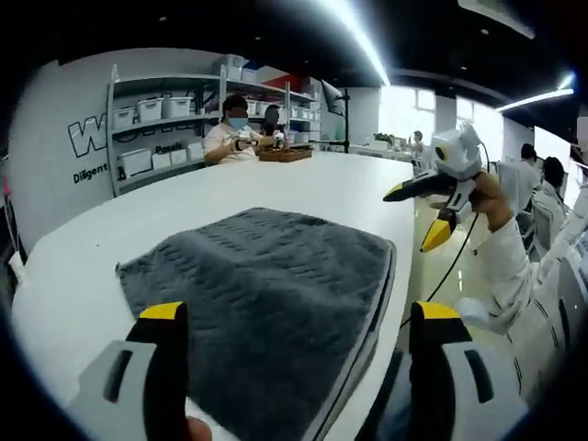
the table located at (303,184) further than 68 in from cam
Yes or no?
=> No
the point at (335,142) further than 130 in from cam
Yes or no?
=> No
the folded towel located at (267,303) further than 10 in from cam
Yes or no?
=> No
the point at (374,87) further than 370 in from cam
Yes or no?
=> No
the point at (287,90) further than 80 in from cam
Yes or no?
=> Yes
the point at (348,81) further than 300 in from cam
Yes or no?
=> No
